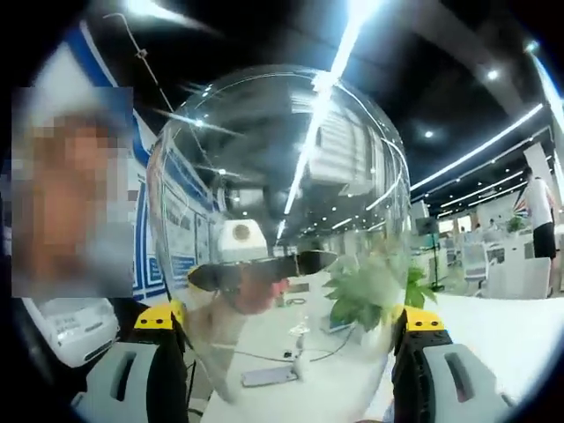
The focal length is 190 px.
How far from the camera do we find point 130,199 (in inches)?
51.89

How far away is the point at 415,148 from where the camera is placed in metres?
2.592

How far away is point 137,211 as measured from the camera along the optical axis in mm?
1416

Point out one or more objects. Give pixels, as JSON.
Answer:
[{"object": "dome cover", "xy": [352, 176]}, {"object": "green plant", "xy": [371, 295]}, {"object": "white table", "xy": [493, 344]}]

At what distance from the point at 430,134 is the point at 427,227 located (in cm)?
178.0

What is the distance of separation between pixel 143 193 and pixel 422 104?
3.593 meters

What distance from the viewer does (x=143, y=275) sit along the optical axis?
55.16 inches

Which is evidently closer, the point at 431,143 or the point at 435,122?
the point at 435,122

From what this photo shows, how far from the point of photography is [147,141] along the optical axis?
1.550 m

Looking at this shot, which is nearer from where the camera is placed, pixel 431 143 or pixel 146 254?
pixel 146 254

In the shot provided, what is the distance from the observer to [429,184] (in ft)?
11.674

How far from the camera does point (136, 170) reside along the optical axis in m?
1.390

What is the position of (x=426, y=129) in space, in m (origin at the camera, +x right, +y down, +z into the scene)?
(2.135, -1.370, 2.126)

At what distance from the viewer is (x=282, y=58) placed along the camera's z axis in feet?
5.063

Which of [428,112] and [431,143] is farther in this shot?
[431,143]

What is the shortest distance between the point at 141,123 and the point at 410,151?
13.181 ft

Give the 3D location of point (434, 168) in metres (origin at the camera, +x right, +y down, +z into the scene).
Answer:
(3.025, -1.019, 2.985)

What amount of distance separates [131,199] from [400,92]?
325.4cm
